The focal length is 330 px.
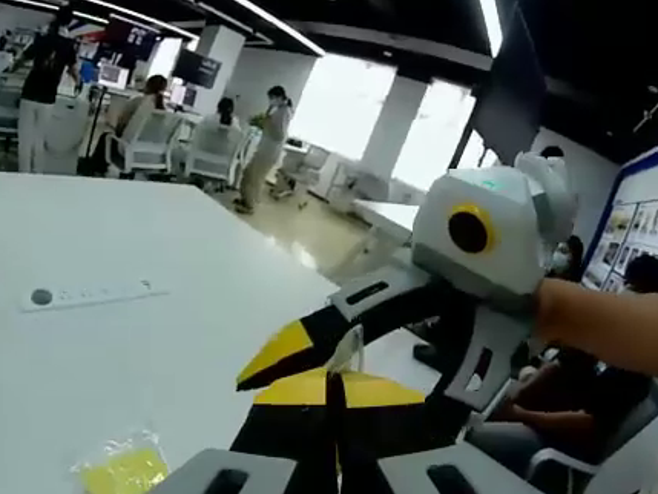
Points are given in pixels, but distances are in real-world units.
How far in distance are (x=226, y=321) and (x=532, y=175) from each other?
53.7cm

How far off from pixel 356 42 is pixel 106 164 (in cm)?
418.4

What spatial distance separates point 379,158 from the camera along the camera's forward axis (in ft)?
16.465

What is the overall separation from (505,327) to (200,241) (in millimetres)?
780

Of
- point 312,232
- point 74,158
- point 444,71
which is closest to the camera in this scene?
point 74,158

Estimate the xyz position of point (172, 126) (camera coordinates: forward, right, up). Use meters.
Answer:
(2.367, -1.327, 0.986)

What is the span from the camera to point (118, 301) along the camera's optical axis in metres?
0.462

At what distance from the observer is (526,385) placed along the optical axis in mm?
998

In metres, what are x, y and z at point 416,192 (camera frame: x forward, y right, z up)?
(4.612, 1.289, 0.790)

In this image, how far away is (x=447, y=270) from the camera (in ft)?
0.570

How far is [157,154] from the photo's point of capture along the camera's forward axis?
7.826 ft

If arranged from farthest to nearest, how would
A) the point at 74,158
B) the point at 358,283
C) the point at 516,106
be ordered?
the point at 74,158
the point at 516,106
the point at 358,283

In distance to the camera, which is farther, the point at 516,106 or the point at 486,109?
the point at 516,106

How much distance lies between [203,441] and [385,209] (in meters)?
2.379

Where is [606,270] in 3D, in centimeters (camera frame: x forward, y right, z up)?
(257.3, 302.2, -34.8)

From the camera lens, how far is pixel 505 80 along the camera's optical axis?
2.071 ft

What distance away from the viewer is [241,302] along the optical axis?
2.085ft

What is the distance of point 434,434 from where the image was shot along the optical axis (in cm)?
6.4

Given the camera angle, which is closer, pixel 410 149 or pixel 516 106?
pixel 516 106

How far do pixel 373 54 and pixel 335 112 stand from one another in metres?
1.256

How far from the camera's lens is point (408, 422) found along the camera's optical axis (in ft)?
0.234

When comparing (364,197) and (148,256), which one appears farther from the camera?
(364,197)

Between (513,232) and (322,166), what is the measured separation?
17.462 ft
